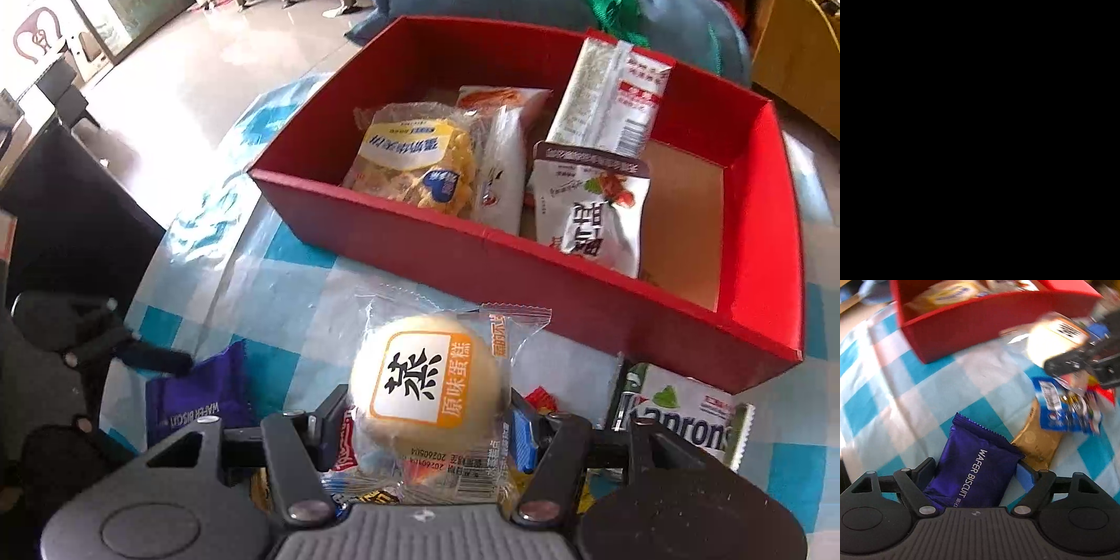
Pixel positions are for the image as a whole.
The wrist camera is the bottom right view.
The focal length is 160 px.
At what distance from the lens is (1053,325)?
116mm

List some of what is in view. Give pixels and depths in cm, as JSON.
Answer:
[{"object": "blue checked tablecloth", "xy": [894, 396], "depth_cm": 16.5}, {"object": "purple wafer biscuit packet", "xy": [974, 464], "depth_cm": 13.6}, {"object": "gold packet", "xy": [1038, 439], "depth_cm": 14.9}, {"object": "blue packet", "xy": [1062, 414], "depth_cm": 14.0}]

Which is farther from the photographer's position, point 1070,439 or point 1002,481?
point 1070,439

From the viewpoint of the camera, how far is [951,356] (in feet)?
0.576

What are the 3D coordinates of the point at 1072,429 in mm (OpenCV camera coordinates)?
(91, 9, 140)

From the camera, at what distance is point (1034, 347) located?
0.425 ft

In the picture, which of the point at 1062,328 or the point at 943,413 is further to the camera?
the point at 943,413

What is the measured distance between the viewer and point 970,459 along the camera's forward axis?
0.449 feet

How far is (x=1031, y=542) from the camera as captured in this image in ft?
0.132

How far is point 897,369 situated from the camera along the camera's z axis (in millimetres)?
173

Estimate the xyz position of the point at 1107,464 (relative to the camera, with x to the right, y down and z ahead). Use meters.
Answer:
(0.167, 0.057, 0.155)

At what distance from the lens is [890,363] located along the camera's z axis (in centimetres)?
17.5

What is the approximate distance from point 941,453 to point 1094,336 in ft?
0.642

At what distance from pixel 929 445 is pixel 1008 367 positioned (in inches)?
4.77

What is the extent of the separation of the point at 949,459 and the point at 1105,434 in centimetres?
19.3

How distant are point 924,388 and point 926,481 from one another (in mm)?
99

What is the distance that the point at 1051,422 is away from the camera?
0.463 ft

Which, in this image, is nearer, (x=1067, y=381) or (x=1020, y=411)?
(x=1067, y=381)
